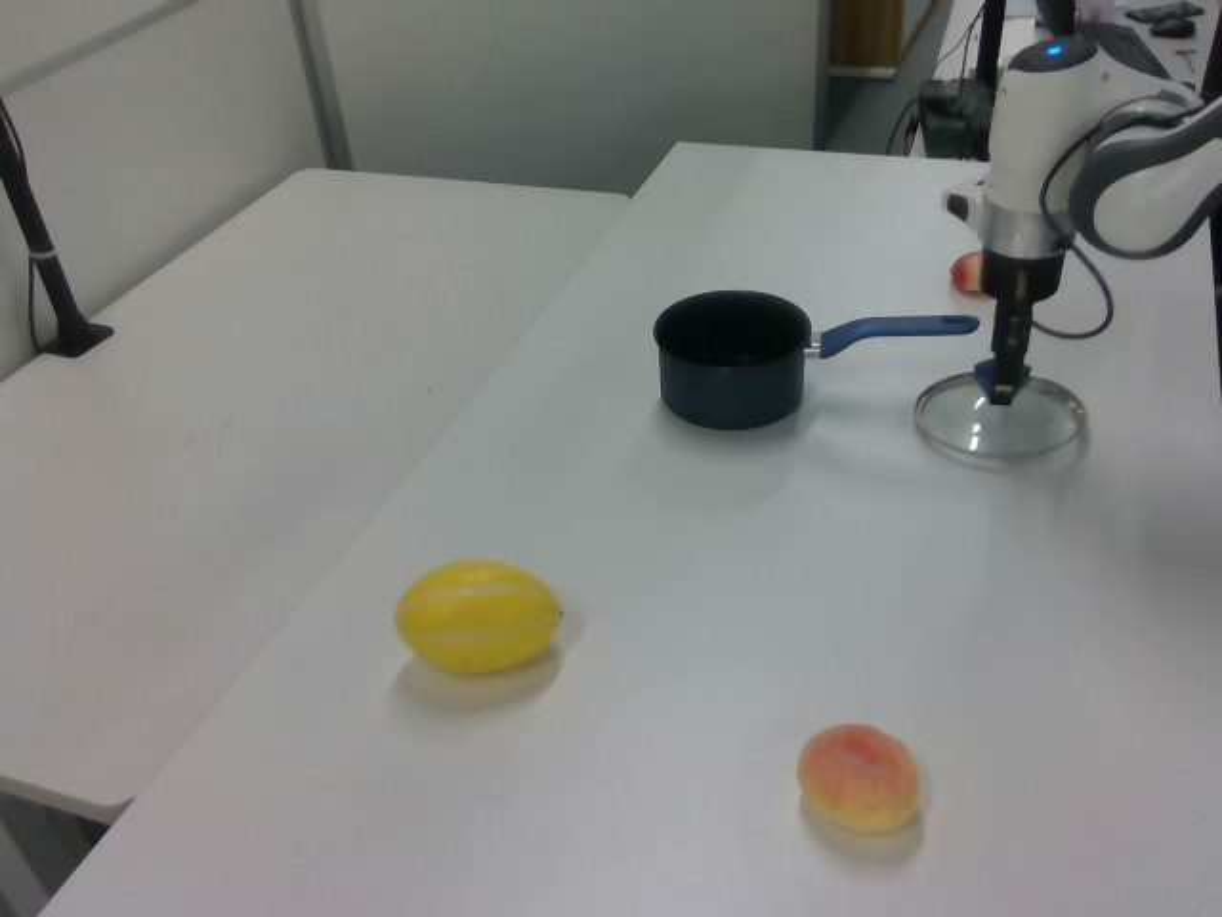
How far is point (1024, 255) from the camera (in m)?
1.061
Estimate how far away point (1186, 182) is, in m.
0.887
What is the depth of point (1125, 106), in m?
0.969
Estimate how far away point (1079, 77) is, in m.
0.954
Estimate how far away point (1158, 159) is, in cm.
89.0
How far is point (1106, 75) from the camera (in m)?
0.960
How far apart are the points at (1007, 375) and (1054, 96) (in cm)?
28.0
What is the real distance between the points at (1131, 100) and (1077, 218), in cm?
11.4
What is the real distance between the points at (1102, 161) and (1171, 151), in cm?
5.0
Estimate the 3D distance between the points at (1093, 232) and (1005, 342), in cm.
17.9
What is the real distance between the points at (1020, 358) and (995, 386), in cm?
7.1
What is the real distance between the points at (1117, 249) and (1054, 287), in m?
0.165
